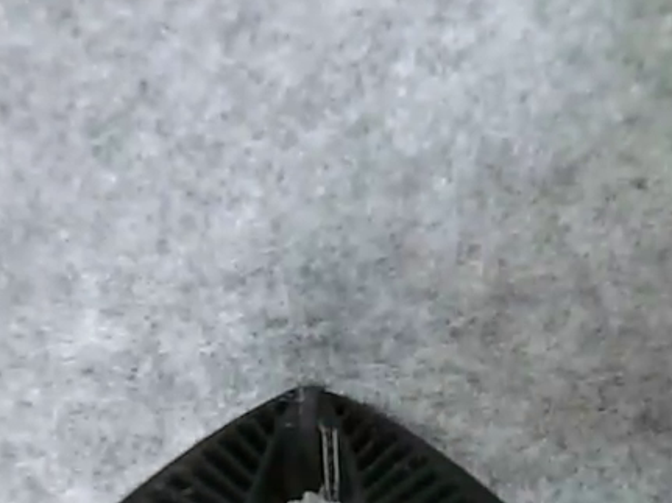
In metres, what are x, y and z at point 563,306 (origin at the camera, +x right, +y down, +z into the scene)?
(0.036, 0.009, 0.111)

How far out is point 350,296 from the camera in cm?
11.2

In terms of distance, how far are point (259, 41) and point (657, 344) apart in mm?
77

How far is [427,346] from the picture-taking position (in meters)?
0.114

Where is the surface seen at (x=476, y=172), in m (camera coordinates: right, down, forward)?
(0.021, -0.012, 0.107)

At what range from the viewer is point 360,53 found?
0.104 metres

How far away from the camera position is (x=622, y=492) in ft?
0.387

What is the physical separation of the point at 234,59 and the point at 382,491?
65 mm

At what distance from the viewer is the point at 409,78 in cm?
10.4

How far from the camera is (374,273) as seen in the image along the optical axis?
11.1cm

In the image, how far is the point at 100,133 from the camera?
4.25 inches

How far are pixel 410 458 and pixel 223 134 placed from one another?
0.055m

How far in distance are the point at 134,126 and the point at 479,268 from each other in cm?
5.7

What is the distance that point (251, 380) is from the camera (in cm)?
11.6

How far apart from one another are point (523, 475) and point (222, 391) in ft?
0.172

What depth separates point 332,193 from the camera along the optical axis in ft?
0.356

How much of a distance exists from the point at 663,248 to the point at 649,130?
1.8cm

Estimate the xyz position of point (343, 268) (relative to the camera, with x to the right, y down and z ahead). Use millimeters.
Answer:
(1, 3, 111)
